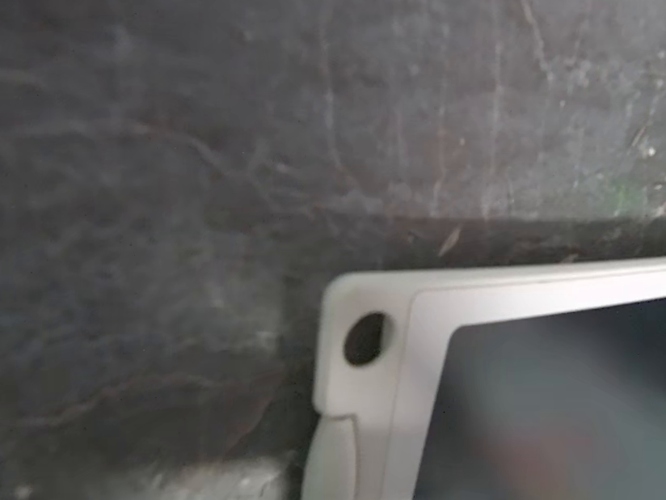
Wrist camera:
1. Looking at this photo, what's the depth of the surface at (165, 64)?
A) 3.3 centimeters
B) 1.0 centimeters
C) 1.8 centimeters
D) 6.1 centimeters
D)
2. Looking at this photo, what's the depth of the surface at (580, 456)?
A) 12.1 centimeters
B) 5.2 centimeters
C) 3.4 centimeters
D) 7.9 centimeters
A)
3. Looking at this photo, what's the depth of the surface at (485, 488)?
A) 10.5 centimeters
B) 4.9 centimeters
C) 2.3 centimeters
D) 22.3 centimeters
A)
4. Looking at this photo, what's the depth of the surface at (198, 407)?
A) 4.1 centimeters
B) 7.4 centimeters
B)
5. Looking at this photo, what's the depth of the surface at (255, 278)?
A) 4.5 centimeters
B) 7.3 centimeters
B)
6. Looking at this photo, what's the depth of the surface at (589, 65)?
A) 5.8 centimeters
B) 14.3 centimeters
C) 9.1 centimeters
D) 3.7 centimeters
C)
